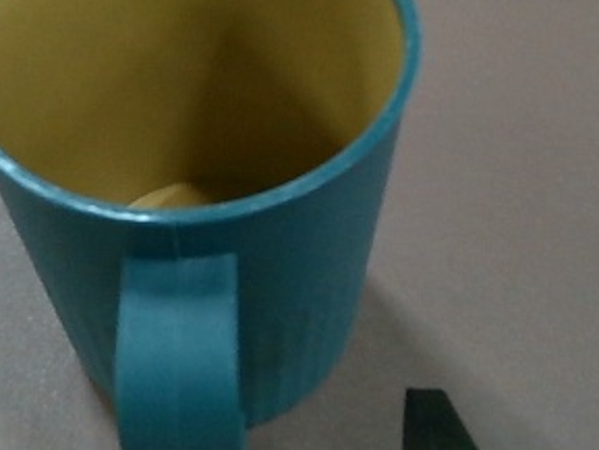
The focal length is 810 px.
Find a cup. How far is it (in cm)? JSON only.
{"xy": [189, 123], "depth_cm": 21.5}
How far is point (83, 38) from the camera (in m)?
0.176
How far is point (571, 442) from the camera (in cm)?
18.6
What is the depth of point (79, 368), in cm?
20.5
